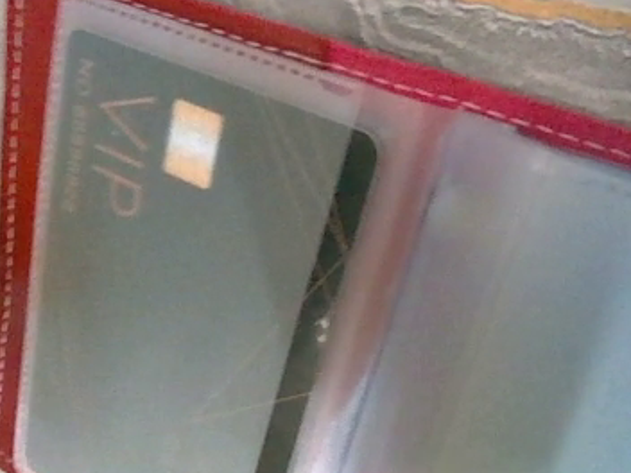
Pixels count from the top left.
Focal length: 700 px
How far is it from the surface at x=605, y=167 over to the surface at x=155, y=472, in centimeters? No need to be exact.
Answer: About 9 centimeters
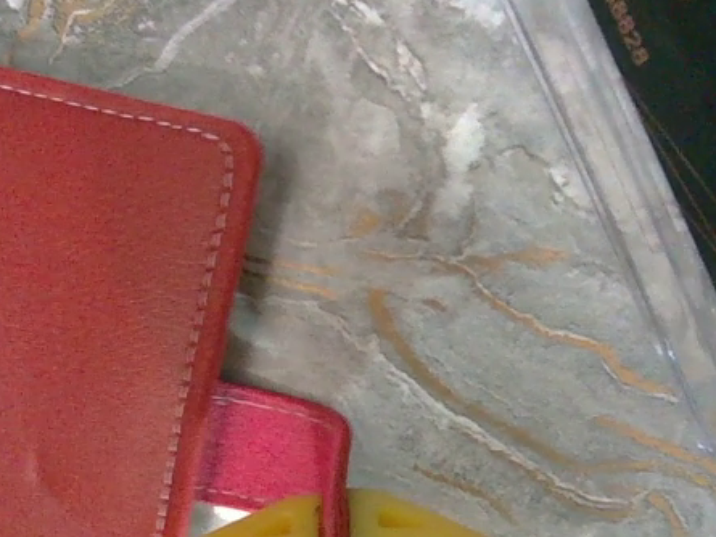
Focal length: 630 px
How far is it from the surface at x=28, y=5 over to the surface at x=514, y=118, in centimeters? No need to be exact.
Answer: About 8 centimeters
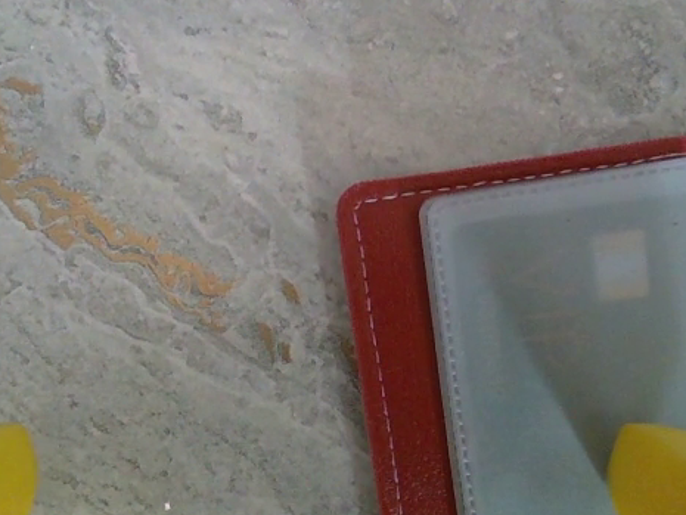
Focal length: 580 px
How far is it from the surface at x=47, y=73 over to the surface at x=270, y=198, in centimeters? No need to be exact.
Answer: About 5 centimeters
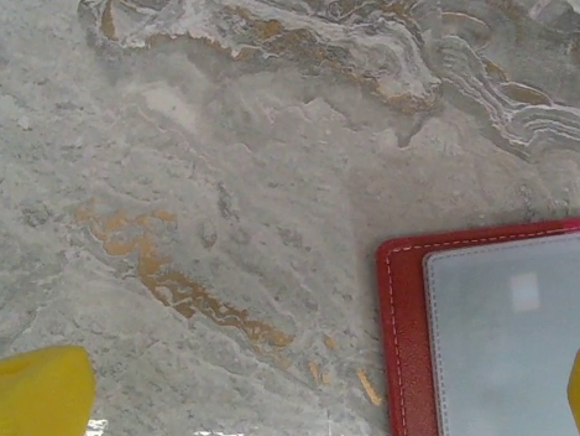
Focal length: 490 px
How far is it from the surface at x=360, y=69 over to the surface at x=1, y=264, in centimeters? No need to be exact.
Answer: About 12 centimeters
